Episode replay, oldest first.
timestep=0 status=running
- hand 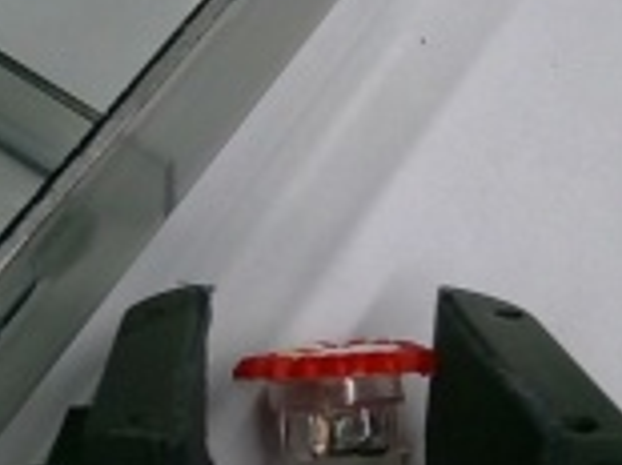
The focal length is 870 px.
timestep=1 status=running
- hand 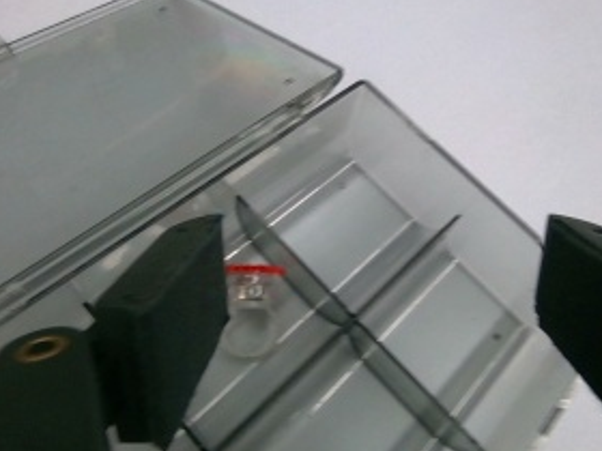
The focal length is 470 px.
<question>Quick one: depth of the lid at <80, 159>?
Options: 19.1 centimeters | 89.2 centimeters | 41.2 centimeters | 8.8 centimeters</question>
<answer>19.1 centimeters</answer>
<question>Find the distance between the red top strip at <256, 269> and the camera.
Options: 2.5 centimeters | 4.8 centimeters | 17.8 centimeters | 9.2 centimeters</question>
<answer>17.8 centimeters</answer>
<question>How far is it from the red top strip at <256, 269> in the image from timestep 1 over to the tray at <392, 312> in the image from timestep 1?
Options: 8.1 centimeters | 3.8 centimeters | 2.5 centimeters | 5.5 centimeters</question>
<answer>5.5 centimeters</answer>
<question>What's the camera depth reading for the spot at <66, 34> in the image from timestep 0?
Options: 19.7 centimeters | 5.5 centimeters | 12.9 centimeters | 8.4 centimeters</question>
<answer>12.9 centimeters</answer>
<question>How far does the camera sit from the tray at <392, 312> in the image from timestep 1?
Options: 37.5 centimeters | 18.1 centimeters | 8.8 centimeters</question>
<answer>18.1 centimeters</answer>
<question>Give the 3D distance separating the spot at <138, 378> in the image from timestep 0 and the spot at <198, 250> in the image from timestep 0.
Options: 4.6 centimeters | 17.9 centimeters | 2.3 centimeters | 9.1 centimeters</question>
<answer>4.6 centimeters</answer>
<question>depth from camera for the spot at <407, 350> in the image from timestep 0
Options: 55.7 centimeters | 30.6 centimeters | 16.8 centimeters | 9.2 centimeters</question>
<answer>9.2 centimeters</answer>
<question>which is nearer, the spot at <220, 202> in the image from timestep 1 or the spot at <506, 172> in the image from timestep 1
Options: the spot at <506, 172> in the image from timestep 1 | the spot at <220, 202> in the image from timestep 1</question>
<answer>the spot at <220, 202> in the image from timestep 1</answer>
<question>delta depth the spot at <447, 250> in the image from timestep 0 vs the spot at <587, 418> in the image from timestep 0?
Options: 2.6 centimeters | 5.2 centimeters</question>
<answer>5.2 centimeters</answer>
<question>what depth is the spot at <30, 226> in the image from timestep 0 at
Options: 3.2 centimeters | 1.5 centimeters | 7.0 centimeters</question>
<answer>7.0 centimeters</answer>
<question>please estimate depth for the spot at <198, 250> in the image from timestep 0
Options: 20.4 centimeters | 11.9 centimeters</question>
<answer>11.9 centimeters</answer>
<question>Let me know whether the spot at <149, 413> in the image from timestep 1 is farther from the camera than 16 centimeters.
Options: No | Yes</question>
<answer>No</answer>
